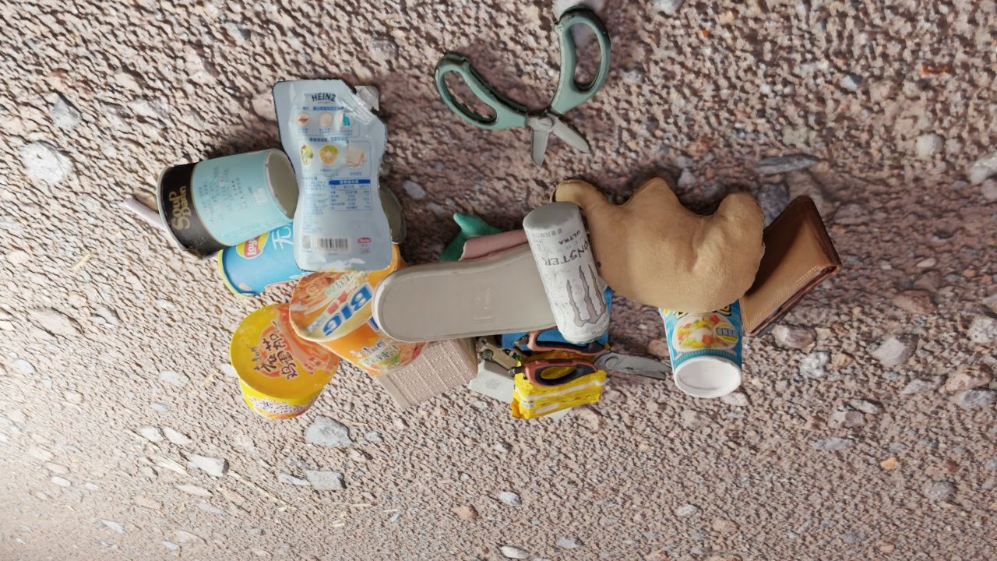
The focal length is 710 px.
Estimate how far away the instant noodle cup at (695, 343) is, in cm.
79.4
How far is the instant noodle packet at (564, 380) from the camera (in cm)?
93.1
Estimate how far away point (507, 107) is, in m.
0.651
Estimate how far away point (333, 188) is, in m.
0.696
